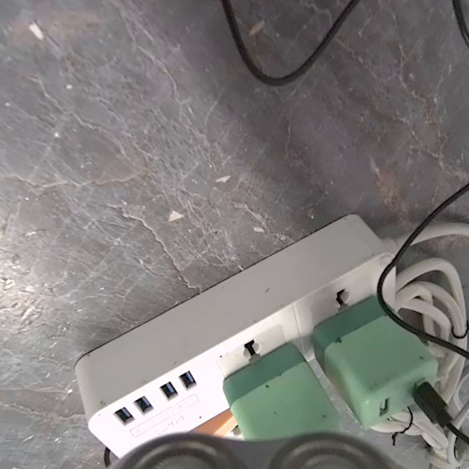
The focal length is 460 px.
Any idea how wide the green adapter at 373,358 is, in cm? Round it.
It's about 4 centimetres across.
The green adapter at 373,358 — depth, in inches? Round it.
The green adapter at 373,358 sits about 8 inches away.
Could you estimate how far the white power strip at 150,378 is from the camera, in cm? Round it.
About 20 centimetres.
